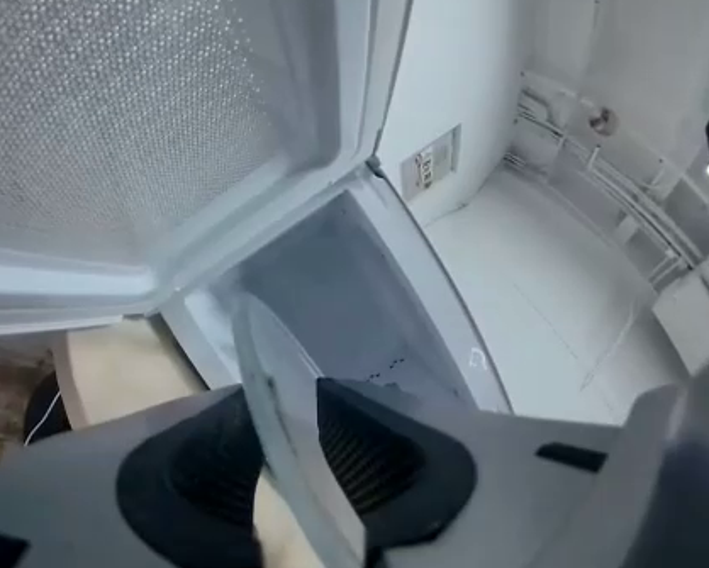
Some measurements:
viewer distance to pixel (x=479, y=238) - 2.2 meters.
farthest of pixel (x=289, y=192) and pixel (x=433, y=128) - Pixel (x=433, y=128).
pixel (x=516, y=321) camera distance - 1.9 meters.
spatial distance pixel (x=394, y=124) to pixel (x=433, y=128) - 0.3 meters.
